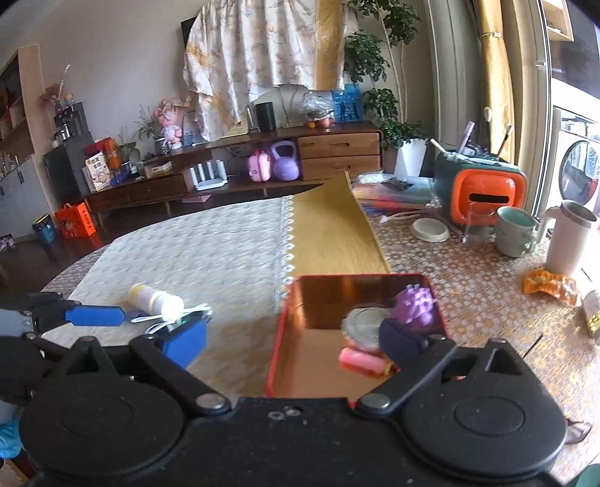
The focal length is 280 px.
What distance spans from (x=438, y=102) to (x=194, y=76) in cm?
161.7

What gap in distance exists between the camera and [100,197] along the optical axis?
2.015 meters

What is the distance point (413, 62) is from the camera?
4.446 feet

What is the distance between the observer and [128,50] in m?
1.550

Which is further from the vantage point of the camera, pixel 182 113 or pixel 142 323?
pixel 182 113

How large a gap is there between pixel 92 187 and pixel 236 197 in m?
1.428

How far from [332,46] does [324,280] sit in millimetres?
1768

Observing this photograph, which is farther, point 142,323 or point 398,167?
point 398,167

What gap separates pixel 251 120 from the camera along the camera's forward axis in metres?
1.851

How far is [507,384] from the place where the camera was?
52mm

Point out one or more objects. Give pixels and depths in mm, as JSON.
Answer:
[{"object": "red tin", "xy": [285, 330], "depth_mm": 309}, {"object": "polished metal lid", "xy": [364, 326], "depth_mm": 322}, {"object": "purple toy", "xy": [414, 309], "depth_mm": 287}, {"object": "tablecloth", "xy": [210, 259], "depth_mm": 554}]

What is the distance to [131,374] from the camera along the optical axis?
0.075 metres

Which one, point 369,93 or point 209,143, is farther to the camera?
point 209,143

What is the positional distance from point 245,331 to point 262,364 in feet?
0.214

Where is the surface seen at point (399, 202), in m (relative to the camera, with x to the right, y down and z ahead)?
(0.237, -0.121, 0.594)

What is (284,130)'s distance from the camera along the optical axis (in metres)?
1.820

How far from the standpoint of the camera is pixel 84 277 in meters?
0.569

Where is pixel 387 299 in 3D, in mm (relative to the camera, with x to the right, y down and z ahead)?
(129, 61, 369)
